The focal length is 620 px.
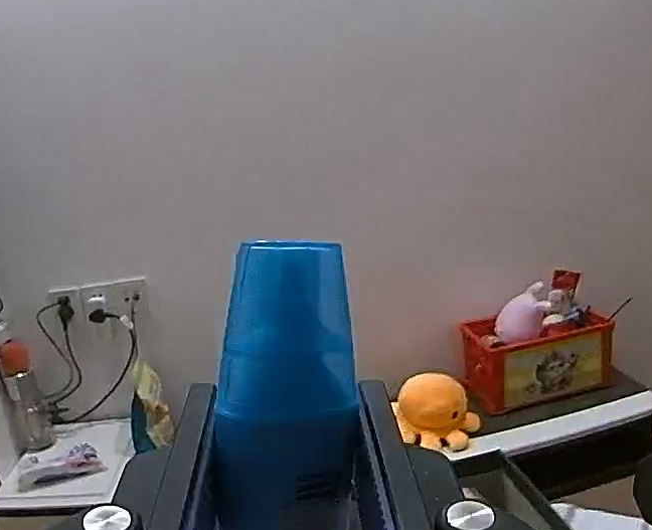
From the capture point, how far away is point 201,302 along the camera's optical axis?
4.601 feet

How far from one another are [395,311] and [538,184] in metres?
0.470

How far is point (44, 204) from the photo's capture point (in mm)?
1324

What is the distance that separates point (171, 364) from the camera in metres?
1.418

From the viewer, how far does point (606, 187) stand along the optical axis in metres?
1.478

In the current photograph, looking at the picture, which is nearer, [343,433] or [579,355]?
[343,433]

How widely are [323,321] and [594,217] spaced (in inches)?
61.29

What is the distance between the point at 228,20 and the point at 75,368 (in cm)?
88.8

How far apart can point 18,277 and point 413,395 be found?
93.9 centimetres

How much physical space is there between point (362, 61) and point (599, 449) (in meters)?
0.998

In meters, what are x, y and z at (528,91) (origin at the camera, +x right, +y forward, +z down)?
(0.499, 1.414, -0.418)

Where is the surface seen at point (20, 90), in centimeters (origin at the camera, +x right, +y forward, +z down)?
(-70.5, 127.3, -40.5)

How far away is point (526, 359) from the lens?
129.0 centimetres

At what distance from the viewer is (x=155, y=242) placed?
1368 mm

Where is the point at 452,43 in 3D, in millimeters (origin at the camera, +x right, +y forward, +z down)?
(303, 1374, -516)

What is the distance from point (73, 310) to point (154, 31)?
26.38 inches

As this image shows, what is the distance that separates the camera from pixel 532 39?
4.575 feet

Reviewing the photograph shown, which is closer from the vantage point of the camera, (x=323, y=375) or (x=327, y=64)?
(x=323, y=375)

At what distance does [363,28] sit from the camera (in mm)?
1344

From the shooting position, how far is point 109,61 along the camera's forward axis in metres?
1.289

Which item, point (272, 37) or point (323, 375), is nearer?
point (323, 375)
